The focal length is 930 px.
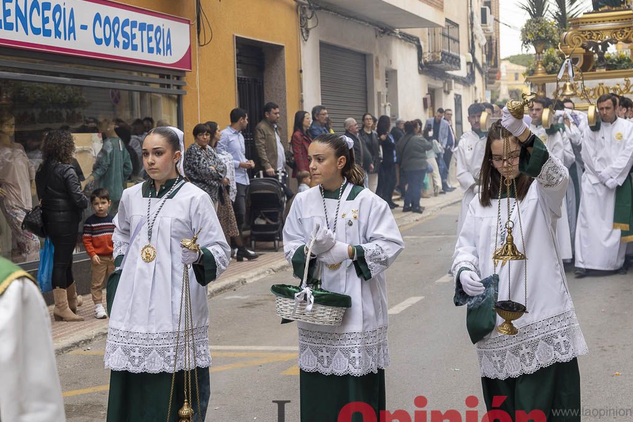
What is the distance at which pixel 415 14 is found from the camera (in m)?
20.5

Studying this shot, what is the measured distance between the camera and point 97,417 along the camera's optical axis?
6.07 metres

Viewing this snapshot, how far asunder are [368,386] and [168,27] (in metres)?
8.69

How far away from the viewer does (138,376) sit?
4.71 m

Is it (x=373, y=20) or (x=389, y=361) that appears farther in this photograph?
(x=373, y=20)

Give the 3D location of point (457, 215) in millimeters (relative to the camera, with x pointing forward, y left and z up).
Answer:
(18564, -2817, -87)

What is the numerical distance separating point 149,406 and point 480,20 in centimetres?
3501

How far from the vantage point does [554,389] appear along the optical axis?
4.13 metres

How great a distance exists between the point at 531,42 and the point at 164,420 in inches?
400

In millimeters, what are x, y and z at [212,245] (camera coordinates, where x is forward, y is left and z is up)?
(4772, 529, -175)

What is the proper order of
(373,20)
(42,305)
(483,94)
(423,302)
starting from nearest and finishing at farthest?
(42,305) → (423,302) → (373,20) → (483,94)

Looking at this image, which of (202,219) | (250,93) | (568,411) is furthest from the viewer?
(250,93)

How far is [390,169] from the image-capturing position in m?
18.9

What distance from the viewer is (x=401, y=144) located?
1907 centimetres

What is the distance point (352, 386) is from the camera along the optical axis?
179 inches

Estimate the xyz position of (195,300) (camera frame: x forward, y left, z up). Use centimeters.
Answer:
(476, 61, -45)

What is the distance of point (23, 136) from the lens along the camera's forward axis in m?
9.94

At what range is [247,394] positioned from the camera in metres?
6.42

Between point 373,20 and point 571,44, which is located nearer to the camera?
point 571,44

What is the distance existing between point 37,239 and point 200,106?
422cm

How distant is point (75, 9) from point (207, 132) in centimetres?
219

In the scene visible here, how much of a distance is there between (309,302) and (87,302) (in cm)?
621

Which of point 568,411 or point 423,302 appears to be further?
point 423,302
